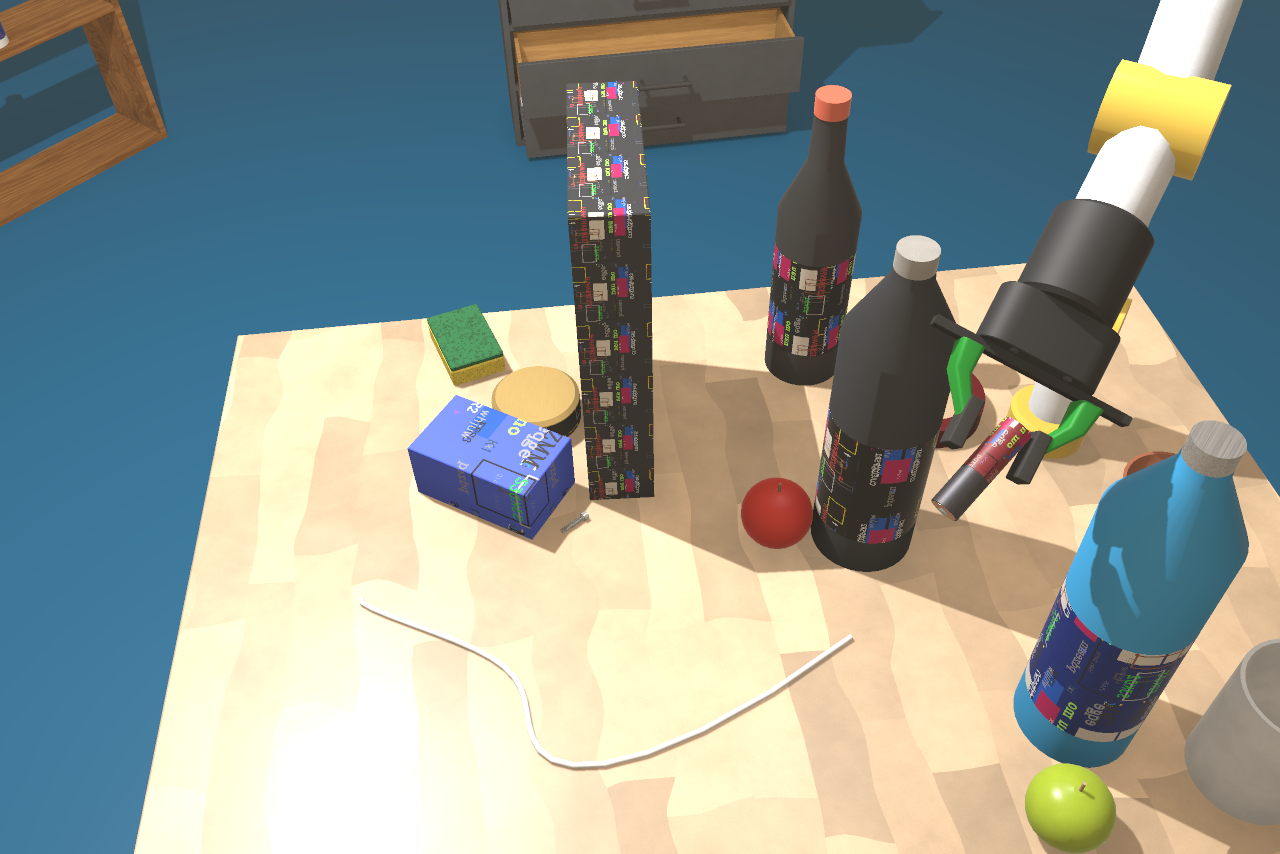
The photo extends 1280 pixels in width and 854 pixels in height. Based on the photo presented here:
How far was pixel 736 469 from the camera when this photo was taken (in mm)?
1025

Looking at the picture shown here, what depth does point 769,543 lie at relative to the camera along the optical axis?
0.934 m

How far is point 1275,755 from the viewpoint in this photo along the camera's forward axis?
72.5 centimetres

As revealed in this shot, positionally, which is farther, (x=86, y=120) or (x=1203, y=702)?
(x=86, y=120)

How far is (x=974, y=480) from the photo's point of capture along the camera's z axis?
0.613 metres

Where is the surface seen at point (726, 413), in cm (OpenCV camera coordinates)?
(8.5, -1.3, 107.6)

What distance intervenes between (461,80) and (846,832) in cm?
236.7

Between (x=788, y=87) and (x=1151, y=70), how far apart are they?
1829 mm

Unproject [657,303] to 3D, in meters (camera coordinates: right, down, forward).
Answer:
(0.019, -0.135, 1.195)

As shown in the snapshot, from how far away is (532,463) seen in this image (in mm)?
953

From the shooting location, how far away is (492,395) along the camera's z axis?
3.459 ft

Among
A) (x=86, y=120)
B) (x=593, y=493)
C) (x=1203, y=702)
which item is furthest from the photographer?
(x=86, y=120)

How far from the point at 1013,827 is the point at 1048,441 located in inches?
12.91

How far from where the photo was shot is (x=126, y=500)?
1.810m

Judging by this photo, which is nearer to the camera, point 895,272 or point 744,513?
point 895,272

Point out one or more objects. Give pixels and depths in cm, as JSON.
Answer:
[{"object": "sponge", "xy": [466, 344], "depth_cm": 111.4}, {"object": "bottle", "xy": [814, 252], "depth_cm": 98.2}]

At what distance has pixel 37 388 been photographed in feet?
6.564

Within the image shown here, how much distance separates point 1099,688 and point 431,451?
0.566 m
